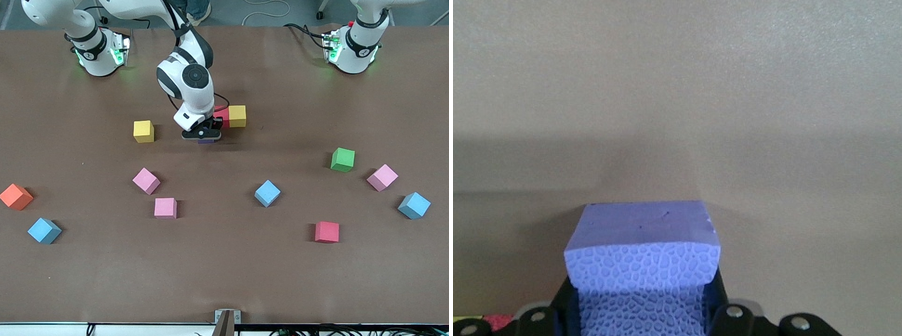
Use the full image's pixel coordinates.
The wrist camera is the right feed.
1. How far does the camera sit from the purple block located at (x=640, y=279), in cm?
13.1 cm
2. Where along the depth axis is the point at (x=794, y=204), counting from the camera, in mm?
194 mm
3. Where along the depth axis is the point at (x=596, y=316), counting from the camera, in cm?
13.2 cm
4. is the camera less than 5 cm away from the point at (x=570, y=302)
No
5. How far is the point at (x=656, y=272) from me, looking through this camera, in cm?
13.1 cm
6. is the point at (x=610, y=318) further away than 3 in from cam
Yes
